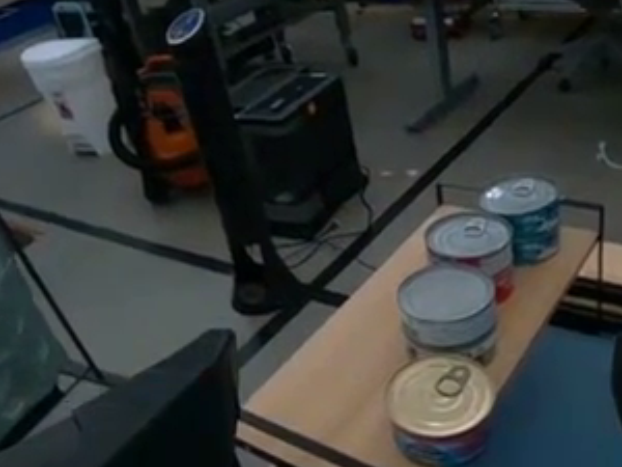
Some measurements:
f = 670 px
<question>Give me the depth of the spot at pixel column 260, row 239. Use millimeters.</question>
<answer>2393 millimeters</answer>
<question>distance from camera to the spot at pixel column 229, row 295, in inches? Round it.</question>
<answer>99 inches</answer>
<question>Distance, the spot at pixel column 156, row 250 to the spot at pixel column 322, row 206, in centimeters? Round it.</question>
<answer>74 centimeters</answer>
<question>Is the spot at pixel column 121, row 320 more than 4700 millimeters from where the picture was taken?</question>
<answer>no</answer>
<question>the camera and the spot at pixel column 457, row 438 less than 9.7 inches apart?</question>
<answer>no</answer>
